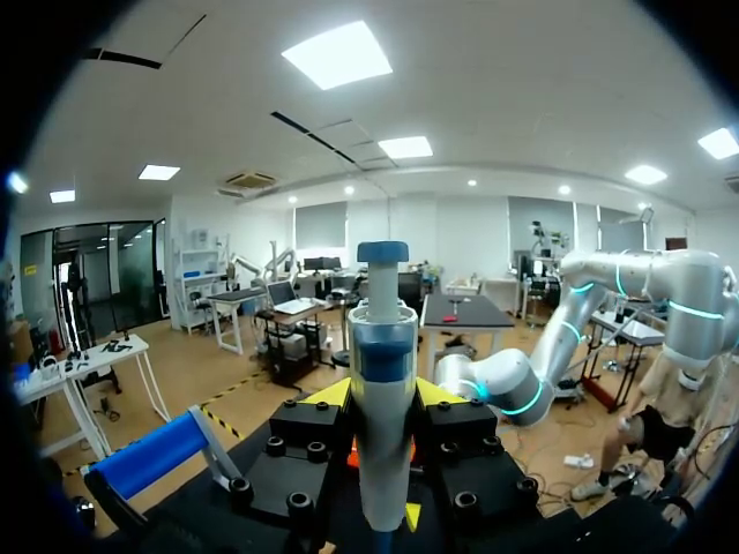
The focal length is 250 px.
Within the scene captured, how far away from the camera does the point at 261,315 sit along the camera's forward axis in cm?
200.7

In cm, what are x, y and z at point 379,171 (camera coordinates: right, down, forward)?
(-4.2, -187.5, 358.8)

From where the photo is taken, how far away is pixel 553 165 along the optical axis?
8.493 feet

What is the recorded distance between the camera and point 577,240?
402.2 cm

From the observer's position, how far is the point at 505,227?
4.55m

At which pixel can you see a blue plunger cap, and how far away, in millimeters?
[383,252], 84 millimeters

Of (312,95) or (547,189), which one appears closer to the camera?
(312,95)

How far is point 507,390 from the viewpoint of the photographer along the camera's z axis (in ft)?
1.21

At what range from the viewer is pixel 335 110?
5.925 ft

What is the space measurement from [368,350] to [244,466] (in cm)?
66.5

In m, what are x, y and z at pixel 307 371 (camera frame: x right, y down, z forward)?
(-0.809, 0.893, 2.490)

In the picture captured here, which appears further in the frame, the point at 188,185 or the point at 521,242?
the point at 521,242

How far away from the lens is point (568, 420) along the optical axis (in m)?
1.35

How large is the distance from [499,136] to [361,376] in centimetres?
304.2

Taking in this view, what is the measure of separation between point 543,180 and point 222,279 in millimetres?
6193

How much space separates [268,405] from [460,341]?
6.782ft

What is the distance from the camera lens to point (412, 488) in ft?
1.39

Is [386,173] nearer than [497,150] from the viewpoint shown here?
No
